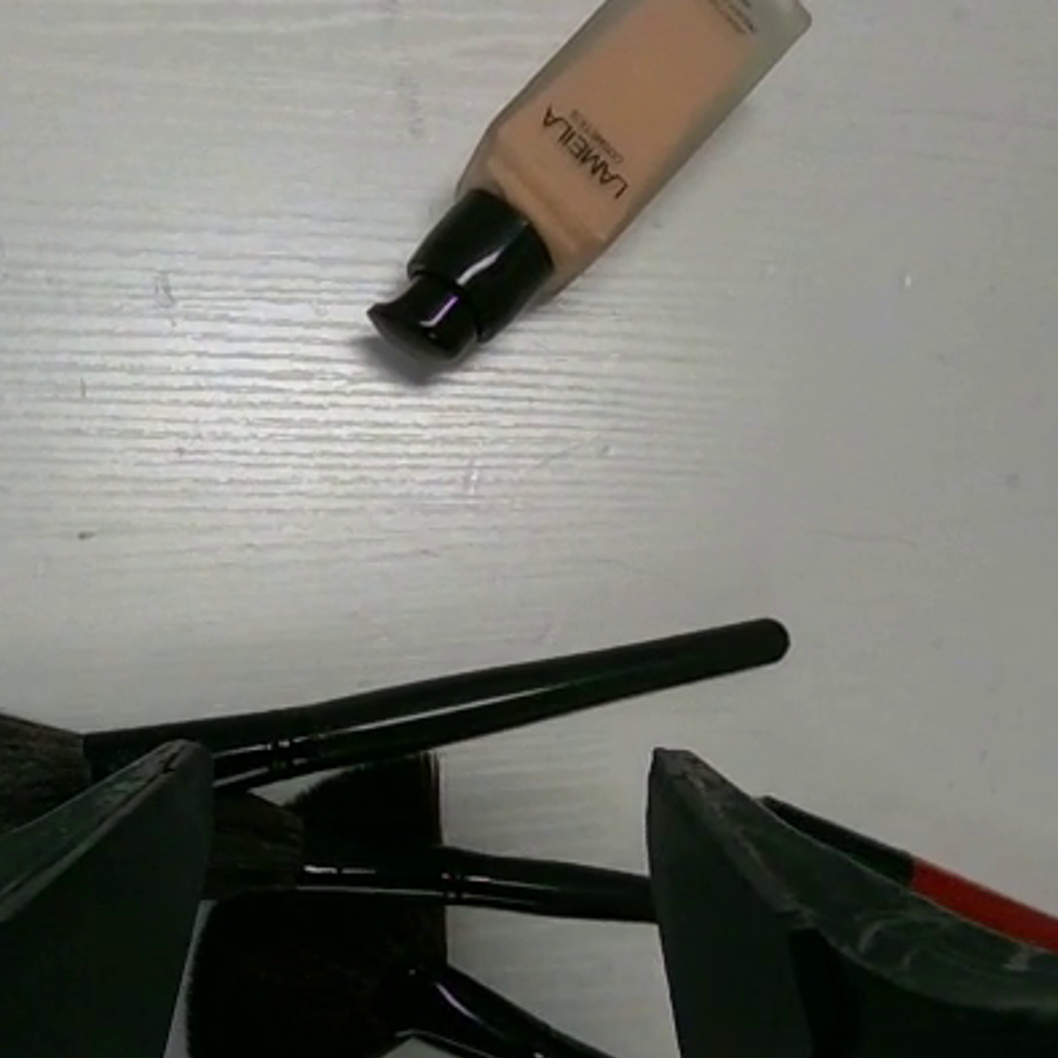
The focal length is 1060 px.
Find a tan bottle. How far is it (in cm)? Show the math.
Location: (638, 87)
Edge pixels: (515, 100), (636, 210)
Apparent span = sqrt((636 - 515)**2 + (210 - 100)**2) = 164 px
Actual span ~ 3.0 cm
Depth = focal length * actual span / apparent span = 1060 * 3.0 / 164 = 19.4 cm
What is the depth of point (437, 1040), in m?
0.225
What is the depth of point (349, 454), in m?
0.221
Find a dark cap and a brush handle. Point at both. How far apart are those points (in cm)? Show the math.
Dark cap: pixel (478, 266), depth ~ 19.9 cm
Brush handle: pixel (263, 748), depth ~ 21.3 cm
Gap across the image ~ 10.2 cm
Depth gap = 21.3 - 19.9 = 1.4 cm
Straight-line distance = sqrt(gap across the image**2 + depth gap**2) = sqrt(10.2**2 + 1.4**2) = 10.3 cm
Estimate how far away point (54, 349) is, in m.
0.209
